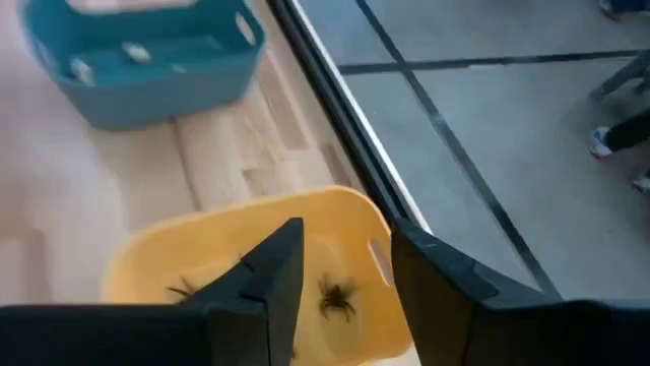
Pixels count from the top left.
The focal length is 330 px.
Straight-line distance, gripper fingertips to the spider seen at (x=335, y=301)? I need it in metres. Approximately 0.138 meters.
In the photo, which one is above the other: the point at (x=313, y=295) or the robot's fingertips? The robot's fingertips.
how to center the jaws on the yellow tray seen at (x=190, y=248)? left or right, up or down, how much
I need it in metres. Left 0.091 meters; down 0.053 meters.
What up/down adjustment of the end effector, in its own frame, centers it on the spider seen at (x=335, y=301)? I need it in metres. Down 0.105 meters.
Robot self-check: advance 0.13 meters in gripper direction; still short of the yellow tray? Nope.
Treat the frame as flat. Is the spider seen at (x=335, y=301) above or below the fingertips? Below.
